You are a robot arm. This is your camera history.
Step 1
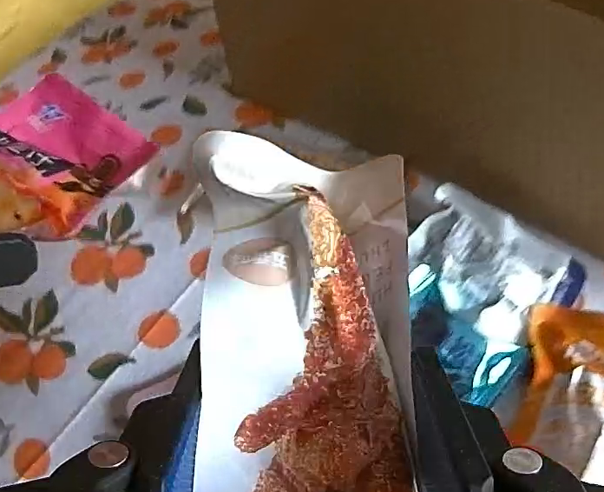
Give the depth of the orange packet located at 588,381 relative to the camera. approximately 0.189 m
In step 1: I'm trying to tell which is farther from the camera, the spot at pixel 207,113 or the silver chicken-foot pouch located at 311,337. the spot at pixel 207,113
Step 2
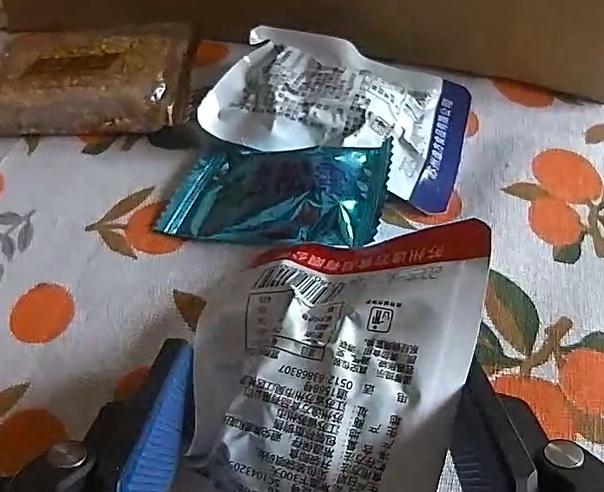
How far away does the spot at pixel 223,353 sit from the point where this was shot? approximately 0.111 m
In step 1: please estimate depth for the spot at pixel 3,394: approximately 0.227 m
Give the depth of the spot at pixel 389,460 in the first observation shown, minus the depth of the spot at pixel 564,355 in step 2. -0.025 m
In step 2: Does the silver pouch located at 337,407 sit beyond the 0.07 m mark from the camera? yep
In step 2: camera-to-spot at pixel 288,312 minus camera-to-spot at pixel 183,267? approximately -0.036 m
